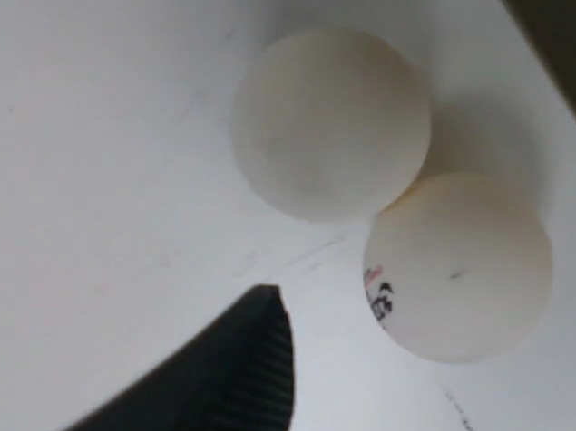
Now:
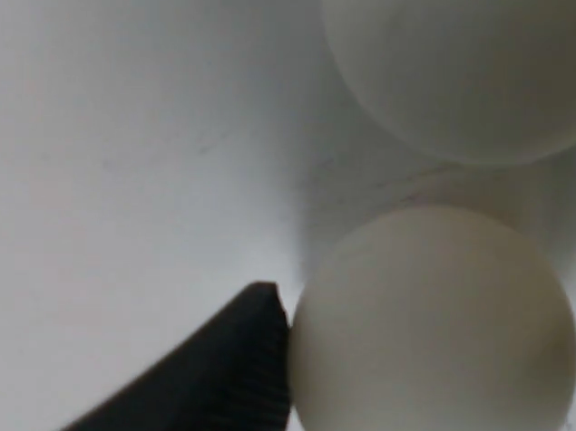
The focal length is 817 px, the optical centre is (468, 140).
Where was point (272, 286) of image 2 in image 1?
on the gripper
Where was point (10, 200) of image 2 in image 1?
[27, 334]
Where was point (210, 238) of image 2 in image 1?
[174, 332]
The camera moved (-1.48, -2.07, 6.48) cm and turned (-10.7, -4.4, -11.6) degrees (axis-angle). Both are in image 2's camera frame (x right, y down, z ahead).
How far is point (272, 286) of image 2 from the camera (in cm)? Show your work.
In image 1: it moves with the camera, so can't triangulate
Estimated depth ~ 11.4 cm
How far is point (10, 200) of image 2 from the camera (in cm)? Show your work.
In image 1: (27, 334)
Lens distortion: small
With the camera's turn undone = (27, 334) rotated by (10.7, 4.4, 11.6) degrees = (98, 94)
Shift in y = 94 - 200 = -106 px
Pixels from centre = 94 - 140 = -46 px
Depth = (focal length * move down - pixels from centre * move ahead) / shift = (817 * (-2.07) - (-46) * 6.48) / (-106) = (-1691.19 - (-298.08)) / (-106) = -1393.11 / (-106) = 13.1 cm
